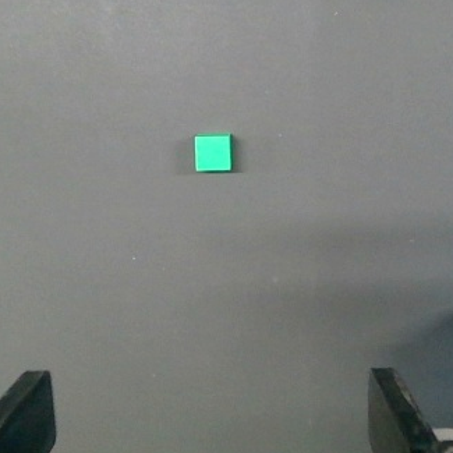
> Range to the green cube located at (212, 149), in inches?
23 inches
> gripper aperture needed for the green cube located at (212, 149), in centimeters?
4 centimeters
